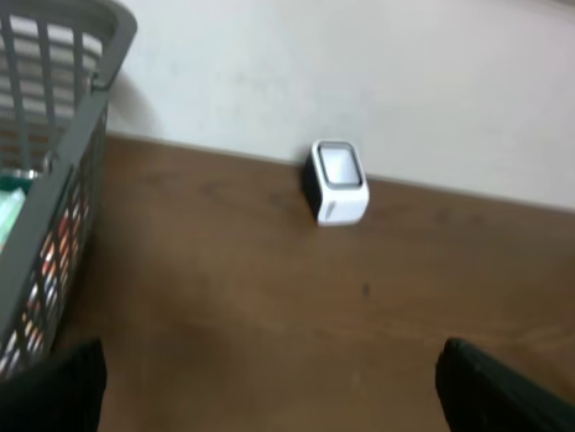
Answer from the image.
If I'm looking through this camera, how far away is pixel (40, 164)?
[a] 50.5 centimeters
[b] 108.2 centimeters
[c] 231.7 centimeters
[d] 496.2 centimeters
[a] 50.5 centimeters
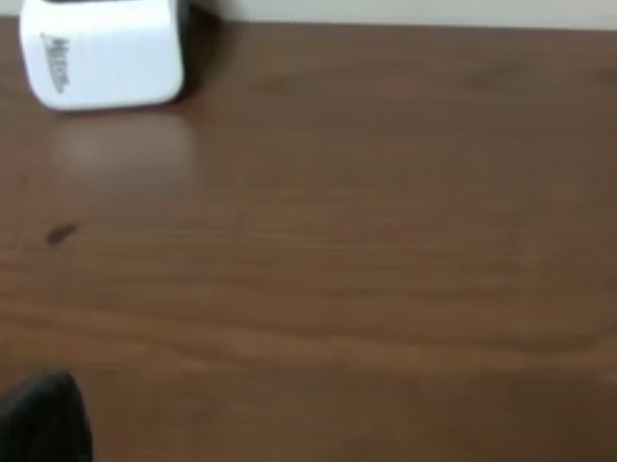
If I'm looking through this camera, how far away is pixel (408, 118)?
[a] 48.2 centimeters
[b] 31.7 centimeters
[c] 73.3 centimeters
[a] 48.2 centimeters
